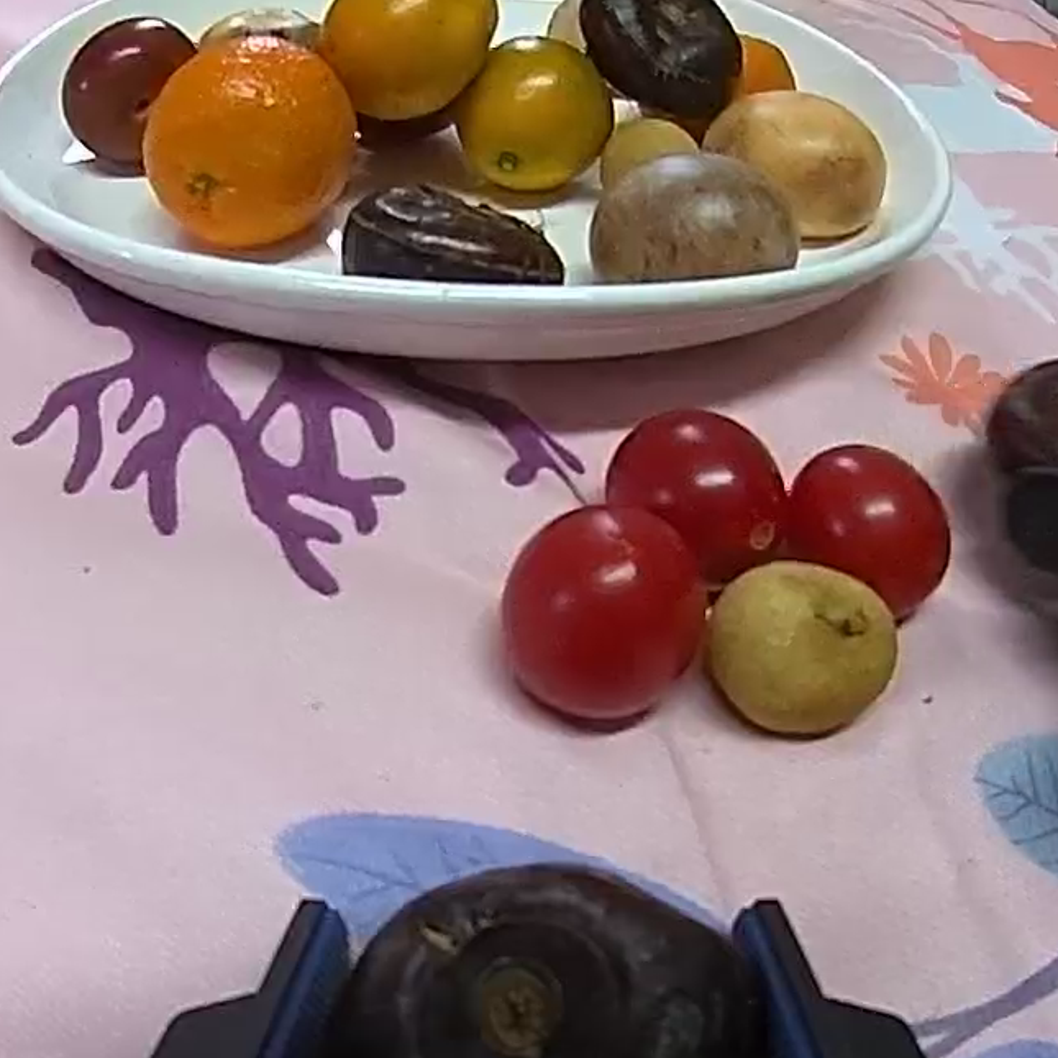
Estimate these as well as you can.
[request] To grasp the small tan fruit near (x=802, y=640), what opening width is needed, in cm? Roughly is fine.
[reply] Roughly 3 centimeters.
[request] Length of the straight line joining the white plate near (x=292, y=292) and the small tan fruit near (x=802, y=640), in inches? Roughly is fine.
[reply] About 4 inches apart.
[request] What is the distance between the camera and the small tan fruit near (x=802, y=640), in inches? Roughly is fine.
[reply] Around 5 inches.
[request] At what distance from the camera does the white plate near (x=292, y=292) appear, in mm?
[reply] I'd say 151 millimeters.
